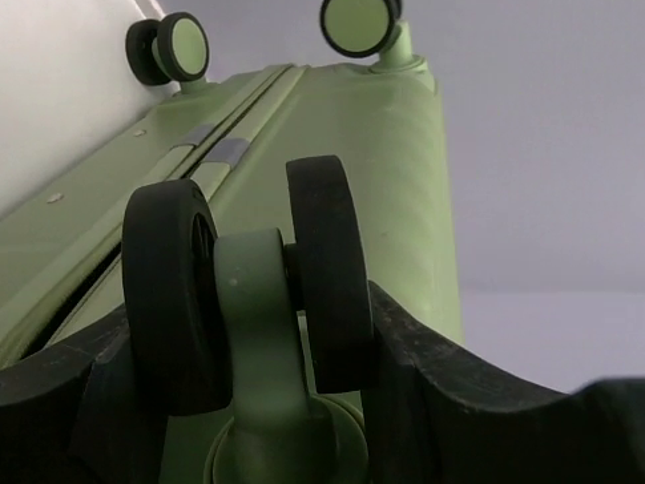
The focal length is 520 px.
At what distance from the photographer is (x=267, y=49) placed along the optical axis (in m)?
0.483

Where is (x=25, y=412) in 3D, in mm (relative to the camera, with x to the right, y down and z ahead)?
(-35, 20, 56)

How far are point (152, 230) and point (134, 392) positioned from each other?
0.108 ft

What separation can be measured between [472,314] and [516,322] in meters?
0.080

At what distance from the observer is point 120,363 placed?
3.45 inches

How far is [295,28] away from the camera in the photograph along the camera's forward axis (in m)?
0.455

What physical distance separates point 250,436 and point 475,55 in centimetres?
44.1

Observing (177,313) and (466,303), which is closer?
(177,313)

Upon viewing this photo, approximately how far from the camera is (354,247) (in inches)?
4.03

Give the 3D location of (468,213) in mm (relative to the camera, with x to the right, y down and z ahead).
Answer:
(206, -40, 723)

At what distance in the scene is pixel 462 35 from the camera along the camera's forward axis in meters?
0.446

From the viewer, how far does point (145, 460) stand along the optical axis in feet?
0.335

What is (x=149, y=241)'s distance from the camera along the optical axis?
3.98 inches

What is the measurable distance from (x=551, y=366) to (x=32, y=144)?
2.946 feet

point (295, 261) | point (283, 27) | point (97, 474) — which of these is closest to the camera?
point (97, 474)

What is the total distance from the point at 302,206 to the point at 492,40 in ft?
1.361

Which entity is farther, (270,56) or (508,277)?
(508,277)

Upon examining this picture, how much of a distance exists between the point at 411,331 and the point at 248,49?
1.481ft

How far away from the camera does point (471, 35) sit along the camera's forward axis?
1.456ft

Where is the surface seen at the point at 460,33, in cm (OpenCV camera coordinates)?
(12.2, -18.5, 44.4)

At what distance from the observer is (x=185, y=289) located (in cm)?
9.8

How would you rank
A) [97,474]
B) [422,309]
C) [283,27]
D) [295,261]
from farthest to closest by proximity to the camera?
[283,27] > [422,309] > [295,261] > [97,474]
